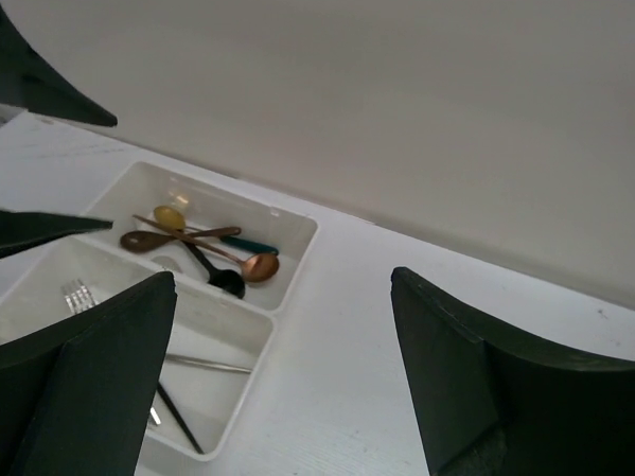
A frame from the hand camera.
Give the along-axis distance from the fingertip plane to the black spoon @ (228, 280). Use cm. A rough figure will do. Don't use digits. twenty centimetres
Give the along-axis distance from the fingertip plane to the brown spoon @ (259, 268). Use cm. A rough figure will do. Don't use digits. twenty-two centimetres
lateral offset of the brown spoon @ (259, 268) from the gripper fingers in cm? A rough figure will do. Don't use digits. four centimetres left
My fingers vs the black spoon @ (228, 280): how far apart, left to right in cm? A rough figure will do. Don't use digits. eight centimetres left
